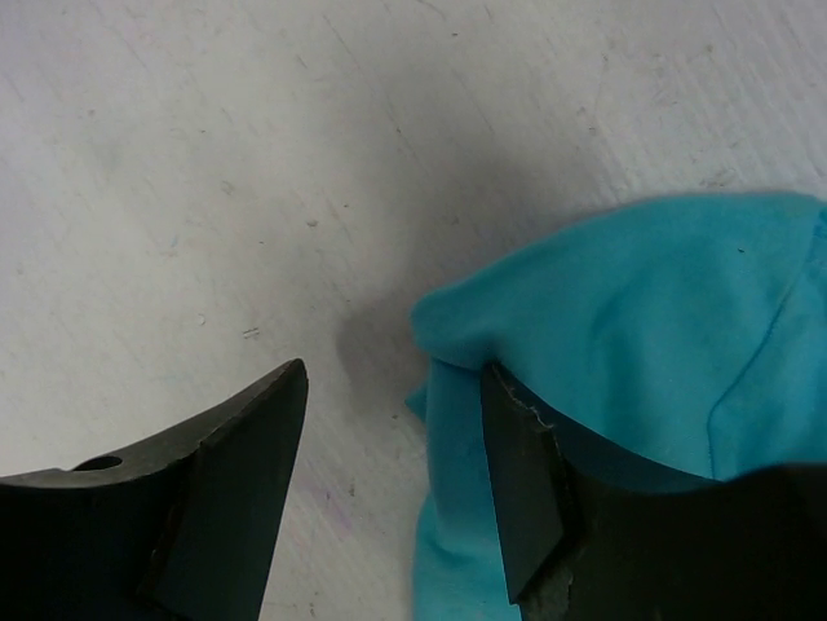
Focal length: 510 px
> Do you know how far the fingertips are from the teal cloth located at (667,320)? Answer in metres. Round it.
Estimated at 0.08 meters.
